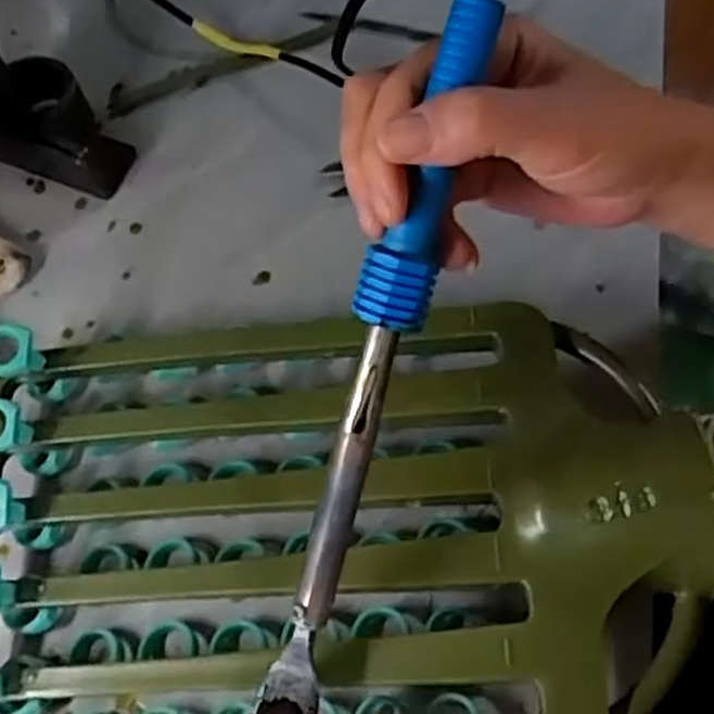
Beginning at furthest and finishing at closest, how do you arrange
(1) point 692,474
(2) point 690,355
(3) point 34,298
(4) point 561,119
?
1. (2) point 690,355
2. (3) point 34,298
3. (1) point 692,474
4. (4) point 561,119

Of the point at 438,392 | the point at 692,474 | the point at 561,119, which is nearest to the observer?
the point at 561,119

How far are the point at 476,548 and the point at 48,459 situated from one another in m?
0.226

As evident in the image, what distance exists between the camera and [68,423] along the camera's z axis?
41.2 cm

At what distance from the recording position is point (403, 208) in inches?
10.71

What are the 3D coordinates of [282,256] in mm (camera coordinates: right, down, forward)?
(-42, -58, 484)

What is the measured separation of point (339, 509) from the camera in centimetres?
30.6

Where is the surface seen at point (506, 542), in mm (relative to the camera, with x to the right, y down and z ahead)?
(63, 77, 350)

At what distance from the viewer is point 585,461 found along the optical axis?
346mm

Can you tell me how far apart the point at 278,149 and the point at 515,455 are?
260mm

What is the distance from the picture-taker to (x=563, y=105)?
0.278 metres

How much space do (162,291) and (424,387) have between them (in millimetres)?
177

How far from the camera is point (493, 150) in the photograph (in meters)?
0.264

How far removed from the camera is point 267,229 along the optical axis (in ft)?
1.626

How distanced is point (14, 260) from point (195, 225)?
0.104m

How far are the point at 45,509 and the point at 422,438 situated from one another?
0.182 metres

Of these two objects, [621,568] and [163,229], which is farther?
[163,229]

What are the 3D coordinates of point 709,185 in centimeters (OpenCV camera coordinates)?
(13.3, -6.5, 31.5)

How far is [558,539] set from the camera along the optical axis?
1.113 ft

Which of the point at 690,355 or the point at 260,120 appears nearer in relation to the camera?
the point at 260,120

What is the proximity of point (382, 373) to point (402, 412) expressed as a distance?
0.092 m

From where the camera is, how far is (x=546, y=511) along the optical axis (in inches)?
13.51

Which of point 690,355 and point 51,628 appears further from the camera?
point 690,355
